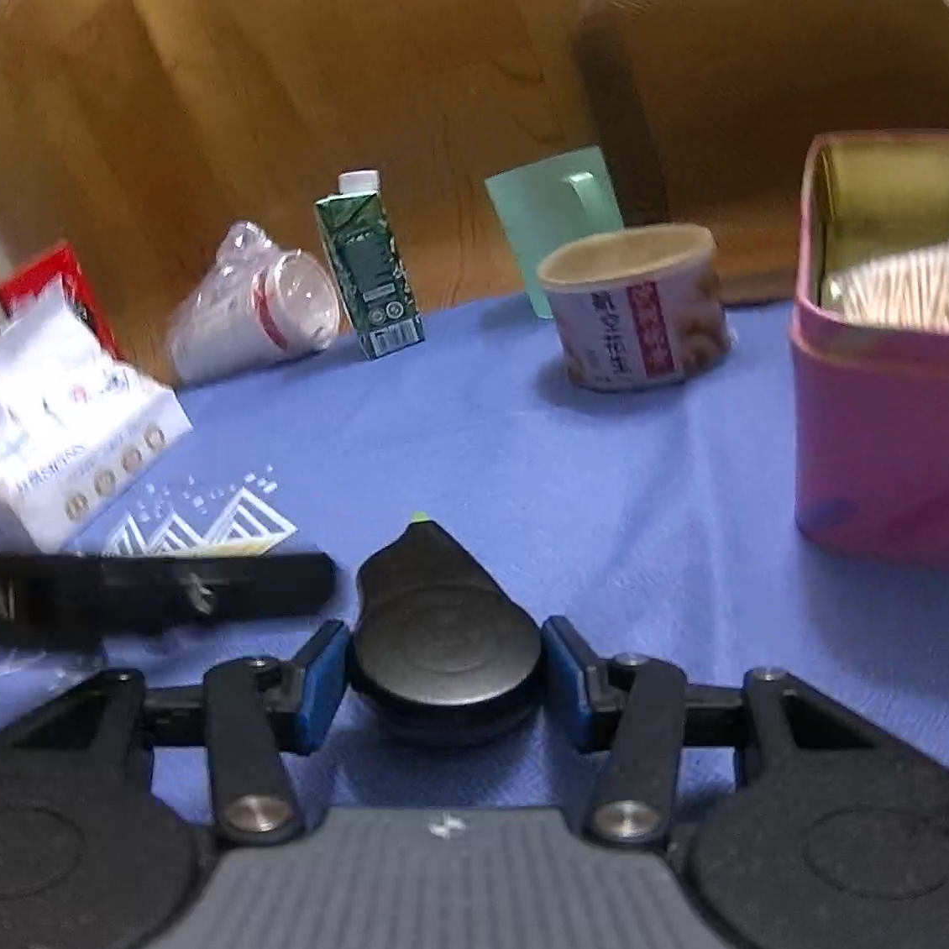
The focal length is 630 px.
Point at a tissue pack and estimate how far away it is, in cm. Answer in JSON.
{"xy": [64, 426], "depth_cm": 36.8}
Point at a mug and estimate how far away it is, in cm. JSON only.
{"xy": [551, 199], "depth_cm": 34.5}
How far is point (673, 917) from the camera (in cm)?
4.2
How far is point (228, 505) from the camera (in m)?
0.32
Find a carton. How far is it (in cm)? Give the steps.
Pixel: (368, 266)
Opposite edges: (332, 273), (399, 254)
Apparent span = sqrt((399 - 332)^2 + (273 - 254)^2) = 70 px
True span ≈ 4.9 cm
Distance from the camera = focal length * true span / apparent span = 630 * 4.9 / 70 = 44.1 cm
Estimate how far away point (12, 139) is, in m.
0.53
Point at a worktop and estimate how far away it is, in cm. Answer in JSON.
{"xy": [542, 484], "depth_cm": 23.3}
